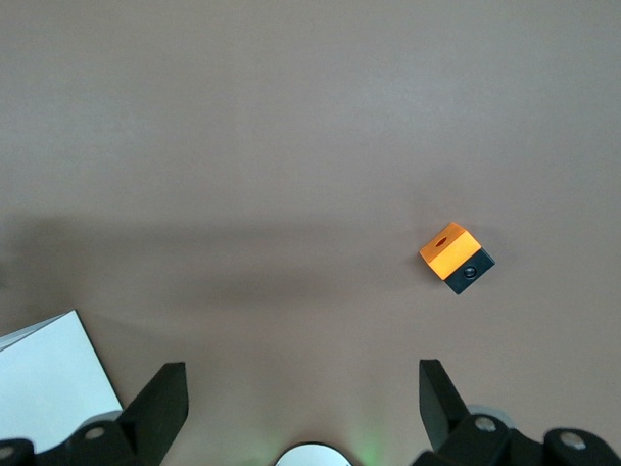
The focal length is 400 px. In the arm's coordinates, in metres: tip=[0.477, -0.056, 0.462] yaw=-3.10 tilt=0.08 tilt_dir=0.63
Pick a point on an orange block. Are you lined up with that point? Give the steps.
Orange block: pixel (450, 249)
Where the gripper would land: (339, 212)
Error right in the picture ≈ 0.159 m
Error up in the picture ≈ -0.044 m
Picture right, in the arm's axes = (cos(yaw), sin(yaw)) = (cos(-3.10), sin(-3.10)) = (-0.999, -0.042)
Picture up, in the arm's axes = (-sin(yaw), cos(yaw)) = (0.042, -0.999)
Move = error right × picture right + error up × picture up = 0.159 × (-0.999, -0.042) + (-0.044) × (0.042, -0.999) = (-0.161, 0.037) m
Target = tip + move = (0.477, -0.056) + (-0.161, 0.037) = (0.316, -0.019) m
Distance to move = √((-0.161)² + 0.037²) = 0.165 m
Lined up (within 0.02 m)? 0.165 ≥ 0.02, so no
